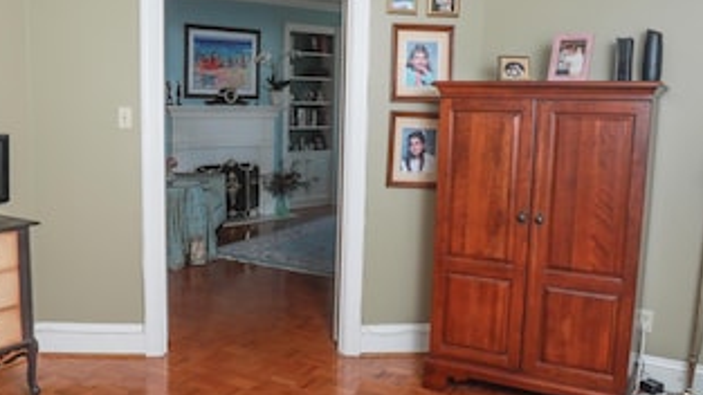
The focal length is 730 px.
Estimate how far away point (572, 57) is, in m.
3.41
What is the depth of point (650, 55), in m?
3.15
